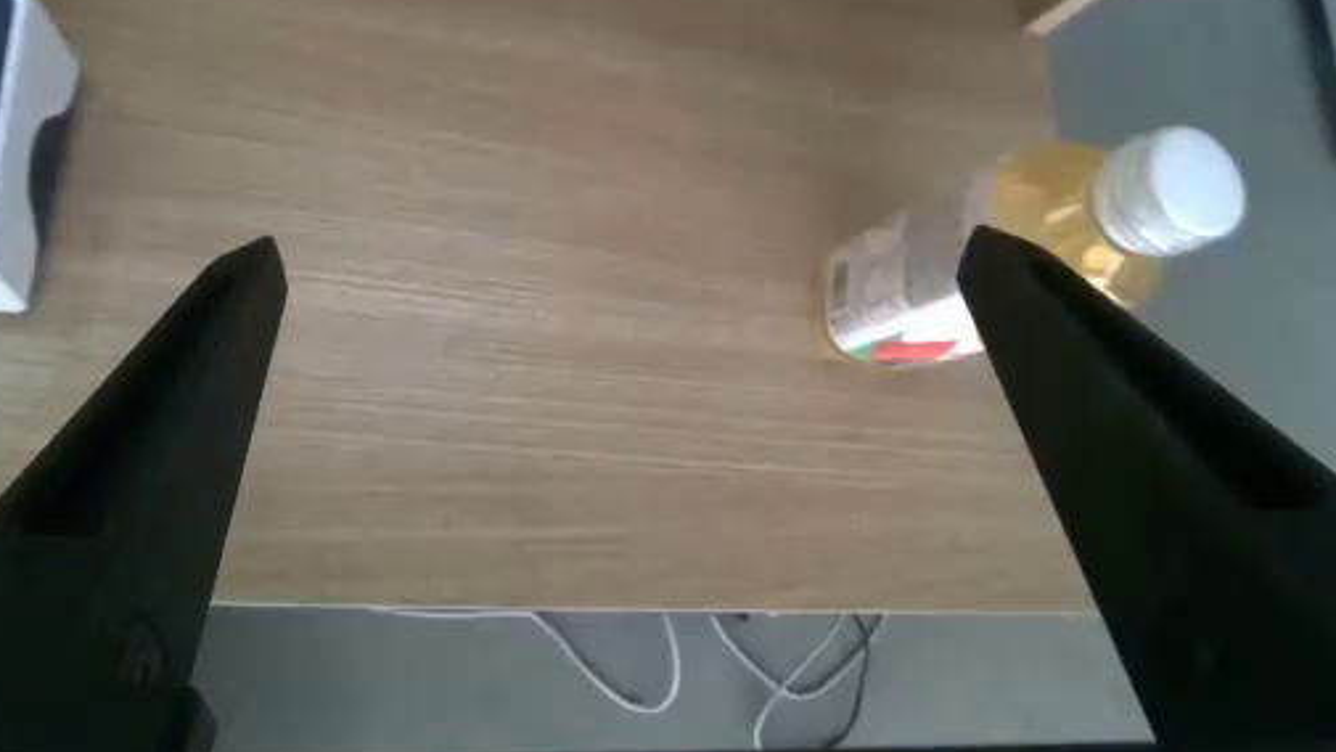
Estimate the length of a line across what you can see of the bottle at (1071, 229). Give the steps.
True size ≈ 16.5 cm
Edge pixels: (824, 304), (1240, 179)
Apparent size = √((1240 - 824)² + (304 - 179)²) = 434 px
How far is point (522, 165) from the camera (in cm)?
40.5
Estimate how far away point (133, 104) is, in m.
0.363
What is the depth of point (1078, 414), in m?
0.095
